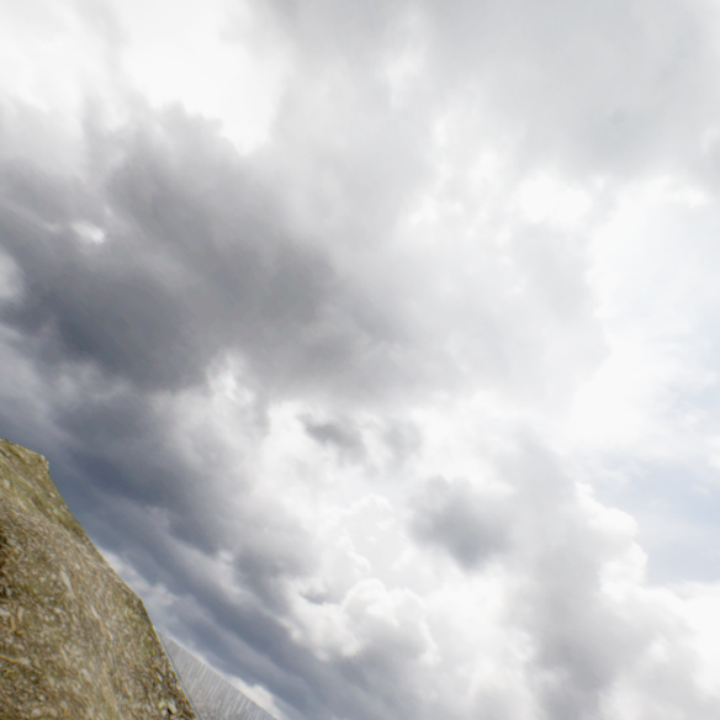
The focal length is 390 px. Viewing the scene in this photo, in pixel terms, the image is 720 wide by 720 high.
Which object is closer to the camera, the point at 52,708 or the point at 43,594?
the point at 52,708

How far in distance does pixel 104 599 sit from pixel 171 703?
455 inches

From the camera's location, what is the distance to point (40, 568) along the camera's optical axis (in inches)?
1115

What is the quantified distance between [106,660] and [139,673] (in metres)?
7.35

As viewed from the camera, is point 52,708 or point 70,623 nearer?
point 52,708

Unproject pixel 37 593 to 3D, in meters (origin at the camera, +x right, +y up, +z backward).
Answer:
(-21.45, -15.58, -26.72)

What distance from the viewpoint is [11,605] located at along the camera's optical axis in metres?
23.6

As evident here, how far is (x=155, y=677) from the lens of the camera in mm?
37998

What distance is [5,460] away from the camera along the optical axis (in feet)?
158

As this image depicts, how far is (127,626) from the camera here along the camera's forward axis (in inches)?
1532

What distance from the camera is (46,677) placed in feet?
69.9

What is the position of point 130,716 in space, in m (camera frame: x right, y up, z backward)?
(-17.55, -27.33, -30.63)

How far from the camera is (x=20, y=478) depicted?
46909mm

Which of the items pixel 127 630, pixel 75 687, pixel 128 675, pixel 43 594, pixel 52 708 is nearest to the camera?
pixel 52 708

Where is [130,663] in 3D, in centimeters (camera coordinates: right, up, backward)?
(-1993, -2643, -3476)

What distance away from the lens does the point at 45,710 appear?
19.4 m

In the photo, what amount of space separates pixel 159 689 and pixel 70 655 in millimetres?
17513

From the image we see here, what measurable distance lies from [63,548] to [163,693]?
1692cm

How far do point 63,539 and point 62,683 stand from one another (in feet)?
54.0

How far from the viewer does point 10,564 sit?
2670cm

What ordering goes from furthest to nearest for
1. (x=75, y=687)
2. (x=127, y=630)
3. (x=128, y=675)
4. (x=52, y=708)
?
1. (x=127, y=630)
2. (x=128, y=675)
3. (x=75, y=687)
4. (x=52, y=708)

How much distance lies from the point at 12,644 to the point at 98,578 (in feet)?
64.0
